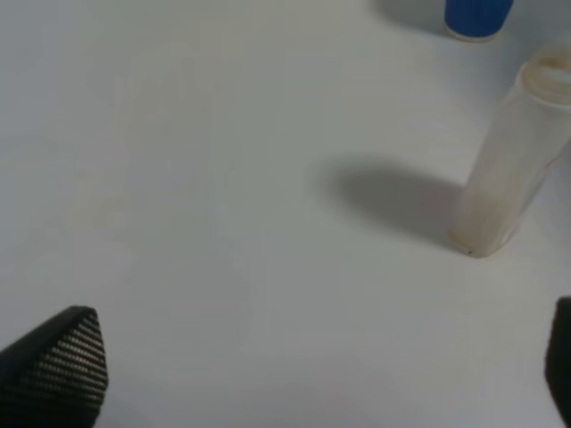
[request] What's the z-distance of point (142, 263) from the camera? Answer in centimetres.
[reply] 38.3
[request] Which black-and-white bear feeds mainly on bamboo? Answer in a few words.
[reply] The giant panda
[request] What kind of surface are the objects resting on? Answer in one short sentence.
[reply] They are resting on a plain, pale, smooth surface.
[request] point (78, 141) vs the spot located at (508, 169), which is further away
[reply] point (78, 141)
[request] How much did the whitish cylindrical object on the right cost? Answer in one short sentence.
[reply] The photo can't show what it cost, so I can't tell.
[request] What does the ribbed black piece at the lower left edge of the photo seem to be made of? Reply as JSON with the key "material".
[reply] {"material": "rubber or plastic"}
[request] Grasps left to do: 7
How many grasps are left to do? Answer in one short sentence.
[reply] There are 7 grasps left to do.
